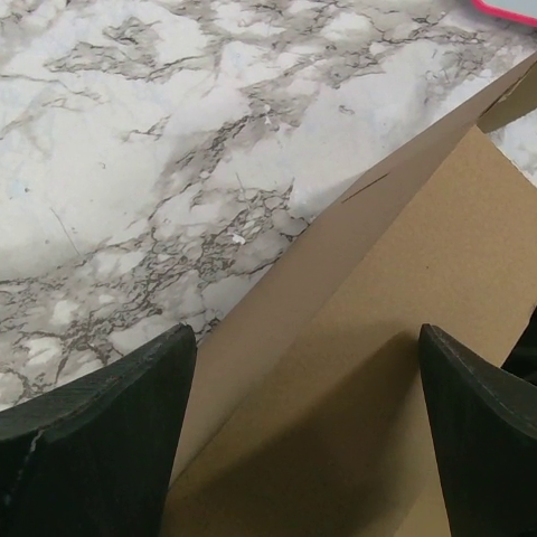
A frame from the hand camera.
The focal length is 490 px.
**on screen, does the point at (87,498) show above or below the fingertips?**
below

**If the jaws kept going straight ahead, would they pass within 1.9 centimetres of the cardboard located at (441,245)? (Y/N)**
N

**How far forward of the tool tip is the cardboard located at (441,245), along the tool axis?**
3 centimetres

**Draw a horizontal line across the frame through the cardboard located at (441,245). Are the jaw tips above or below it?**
below

